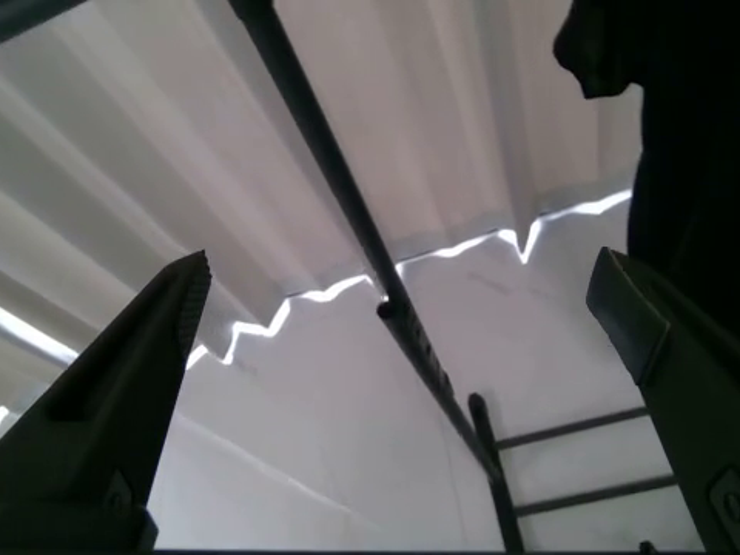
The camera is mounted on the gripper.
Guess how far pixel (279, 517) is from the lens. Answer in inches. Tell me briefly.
Along the camera's viewing axis, pixel (279, 517) is 47.4 in out.

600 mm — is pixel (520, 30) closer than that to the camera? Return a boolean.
False

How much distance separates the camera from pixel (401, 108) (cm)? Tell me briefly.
Pixel (401, 108) sits 108.0 cm from the camera.

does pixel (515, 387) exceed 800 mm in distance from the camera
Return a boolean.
True

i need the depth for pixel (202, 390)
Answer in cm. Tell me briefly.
Along the camera's viewing axis, pixel (202, 390) is 148.3 cm out.

